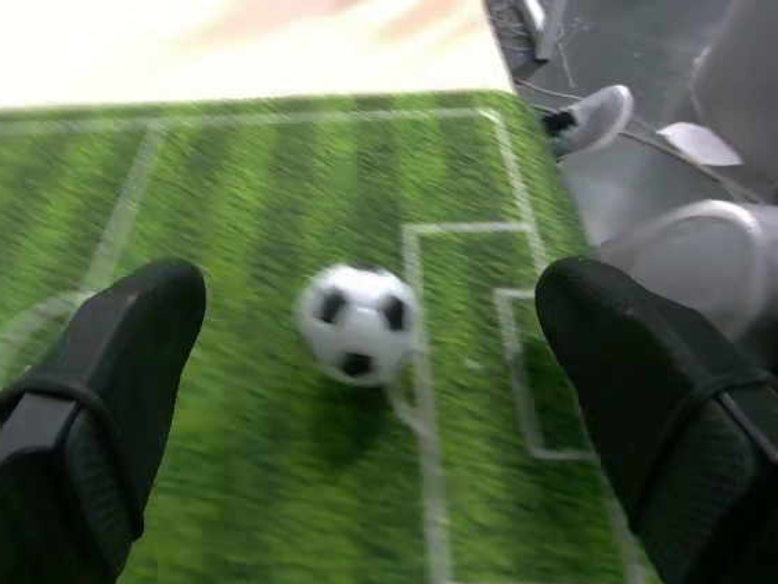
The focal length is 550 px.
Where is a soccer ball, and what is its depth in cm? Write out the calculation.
Position in the image: (357, 310)
Edges: (298, 320), (414, 330)
Span in the image = √((414 − 298)² + (330 − 320)²) = 116 px
Real span ≈ 2.3 cm
Depth = focal length × real span / span in the image = 550 × 2.3 / 116 = 10.9 cm
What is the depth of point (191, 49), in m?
0.245
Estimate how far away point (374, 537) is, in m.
0.095
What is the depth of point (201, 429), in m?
0.113
